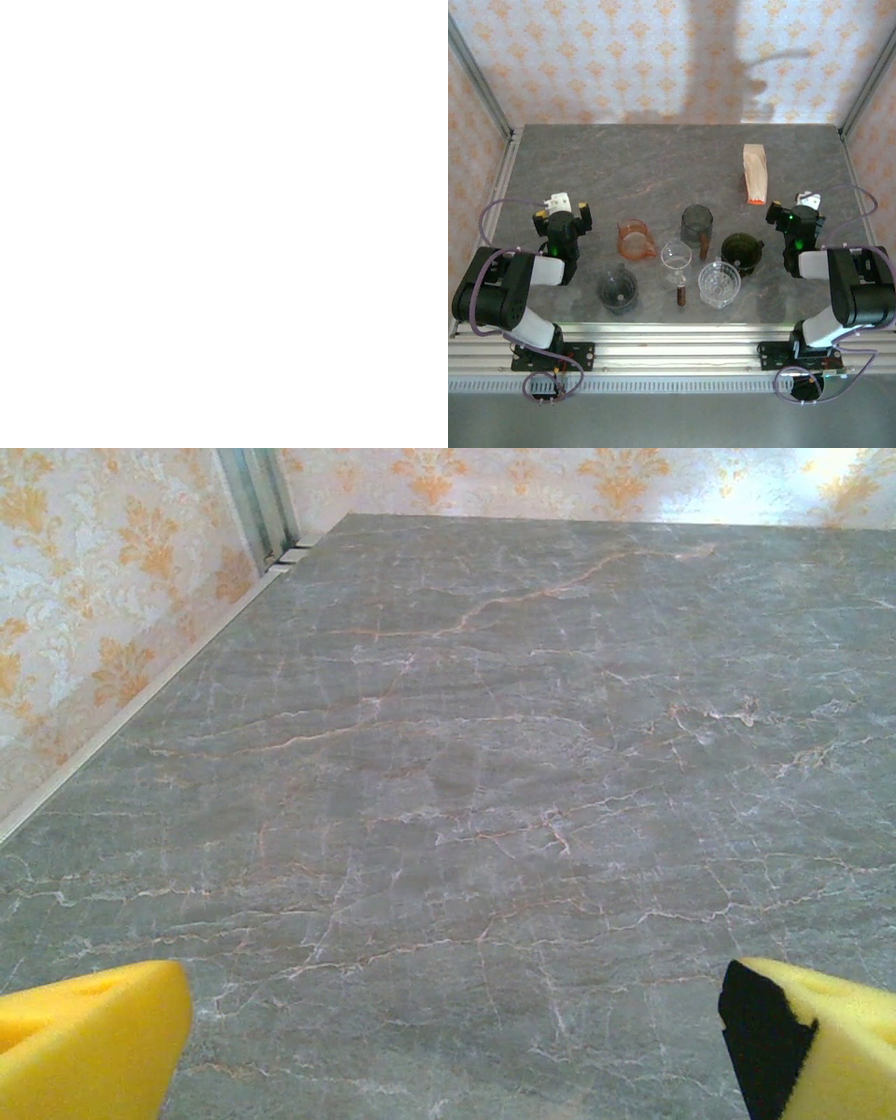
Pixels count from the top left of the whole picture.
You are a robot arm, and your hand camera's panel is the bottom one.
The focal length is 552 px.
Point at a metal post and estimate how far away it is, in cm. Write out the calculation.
Location: (259, 506)
Edges: (238, 511), (288, 494)
Apparent span = √((288 − 238)² + (511 − 494)²) = 53 px
Real span ≈ 4.5 cm
Depth = focal length × real span / apparent span = 552 × 4.5 / 53 = 46.9 cm
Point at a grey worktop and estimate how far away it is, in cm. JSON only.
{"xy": [532, 758], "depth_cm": 24.2}
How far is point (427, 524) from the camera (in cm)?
43.5
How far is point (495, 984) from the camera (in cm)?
17.3
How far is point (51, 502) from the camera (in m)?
0.310
